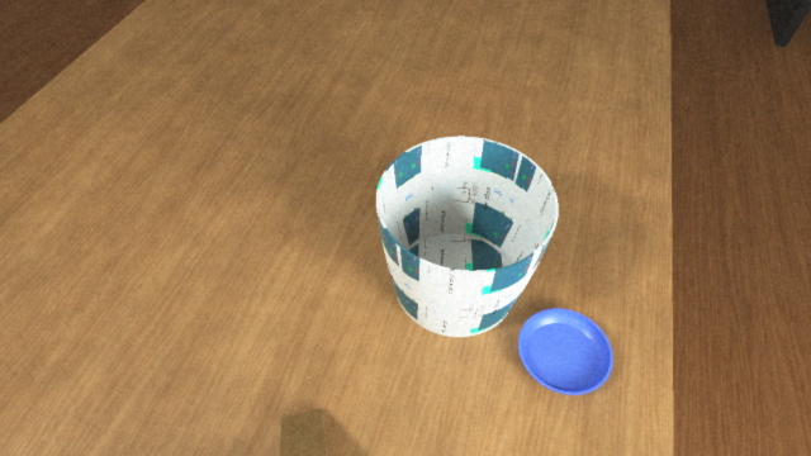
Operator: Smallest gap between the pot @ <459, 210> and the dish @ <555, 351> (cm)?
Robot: 2.1
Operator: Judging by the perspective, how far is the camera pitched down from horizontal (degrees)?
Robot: 52
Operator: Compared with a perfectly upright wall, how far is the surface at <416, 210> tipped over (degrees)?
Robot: 7
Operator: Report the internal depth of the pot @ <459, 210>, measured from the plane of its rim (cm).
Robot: 14.2
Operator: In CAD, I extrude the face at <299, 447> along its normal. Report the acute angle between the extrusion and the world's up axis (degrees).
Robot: 36
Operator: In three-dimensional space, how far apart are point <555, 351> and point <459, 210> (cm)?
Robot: 18.9
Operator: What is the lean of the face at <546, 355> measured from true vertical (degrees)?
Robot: 90
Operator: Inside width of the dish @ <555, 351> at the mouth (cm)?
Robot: 9.0
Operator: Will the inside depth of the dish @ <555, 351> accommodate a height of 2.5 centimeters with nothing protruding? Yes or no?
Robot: No.
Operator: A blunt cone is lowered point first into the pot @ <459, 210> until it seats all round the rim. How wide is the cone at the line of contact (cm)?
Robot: 16.5
